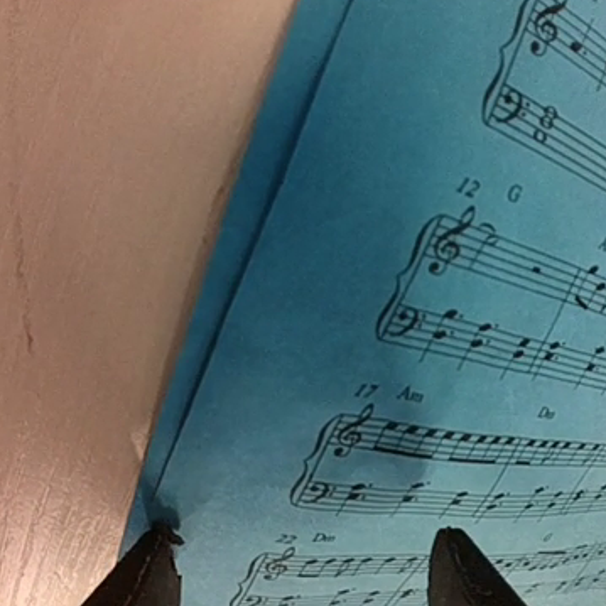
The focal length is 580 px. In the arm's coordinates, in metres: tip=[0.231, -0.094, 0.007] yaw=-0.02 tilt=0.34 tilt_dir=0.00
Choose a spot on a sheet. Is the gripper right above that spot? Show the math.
Sheet: at (547, 309)
Going straight down, the gripper lands at: (294, 532)
Error right in the picture: about 0.047 m
Error up in the picture: about 0.039 m
Picture right, in the arm's axes = (cos(yaw), sin(yaw)) = (cos(-0.02), sin(-0.02)) = (1.000, -0.020)
Picture up, in the arm's axes = (-sin(yaw), cos(yaw)) = (0.020, 1.000)
Move = error right * picture right + error up * picture up = 0.047 * (1.000, -0.020) + 0.039 * (0.020, 1.000) = (0.048, 0.038) m
Goal = tip + move = (0.231, -0.094) + (0.048, 0.038) = (0.279, -0.056) m
Distance to move = sqrt(0.048^2 + 0.038^2) = 0.061 m
Lined up (within 0.02 m)? 0.061 >= 0.02, so no
